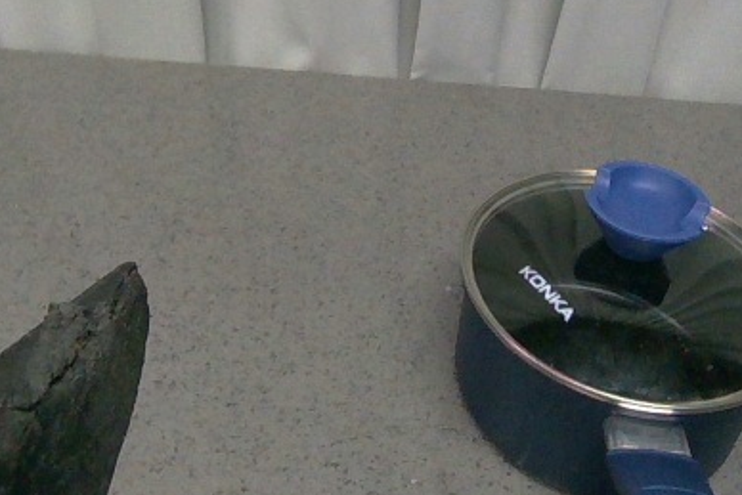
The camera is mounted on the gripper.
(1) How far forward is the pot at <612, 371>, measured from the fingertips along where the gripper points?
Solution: About 16.3 cm.
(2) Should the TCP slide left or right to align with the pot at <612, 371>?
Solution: Right, I think.
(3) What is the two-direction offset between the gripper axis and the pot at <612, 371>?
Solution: Move 8.8 cm right and 18.4 cm down.
